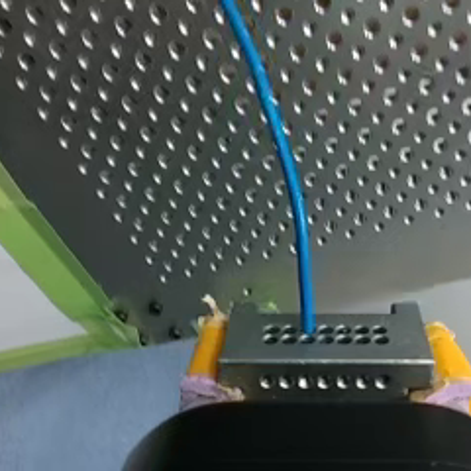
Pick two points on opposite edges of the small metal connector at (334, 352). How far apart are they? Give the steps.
Real size ~ 4.4 cm
Opposite edges: (222, 352), (430, 352)
Size in the image = 430 - 222 = 208 px
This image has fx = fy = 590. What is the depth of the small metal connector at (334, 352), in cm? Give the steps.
Distance = focal length * real size / size in the image = 590 * 4.4 / 208 = 12.5 cm
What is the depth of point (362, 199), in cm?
37.4
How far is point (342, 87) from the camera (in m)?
0.323
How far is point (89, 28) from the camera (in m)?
0.303
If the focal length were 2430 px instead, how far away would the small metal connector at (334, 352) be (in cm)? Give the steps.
Distance = focal length * real size / size in the image = 2430 * 4.4 / 208 = 51.4 cm
